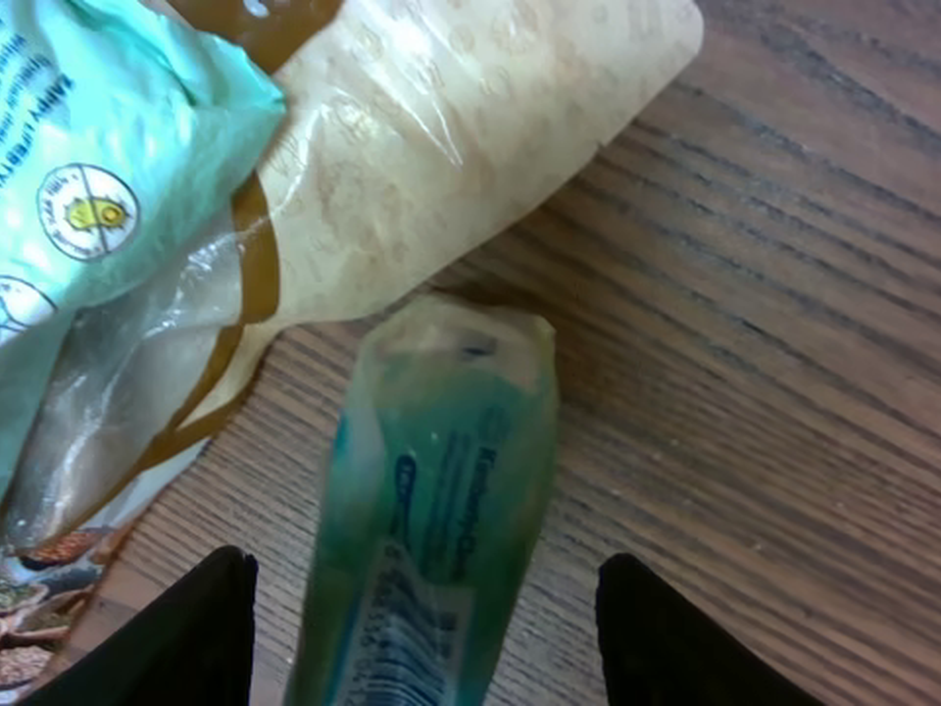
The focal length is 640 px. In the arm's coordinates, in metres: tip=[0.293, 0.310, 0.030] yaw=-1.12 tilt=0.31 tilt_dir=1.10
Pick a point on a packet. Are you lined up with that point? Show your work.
Packet: at (444, 442)
Where the gripper would land: (440, 583)
Error right in the picture ~ 0.004 m
Error up in the picture ~ 0.027 m
Picture right, in the arm's axes = (cos(yaw), sin(yaw)) = (cos(-1.12), sin(-1.12)) = (0.436, -0.900)
Picture up, in the arm's axes = (-sin(yaw), cos(yaw)) = (0.900, 0.436)
Move = error right * picture right + error up * picture up = 0.004 * (0.436, -0.900) + 0.027 * (0.900, 0.436) = (0.026, 0.008) m
New position = tip + move = (0.293, 0.310) + (0.026, 0.008) = (0.319, 0.318) m
Distance to move = sqrt(0.026**2 + 0.008**2) = 0.027 m
Lined up (within 0.02 m)? 0.027 >= 0.02, so no
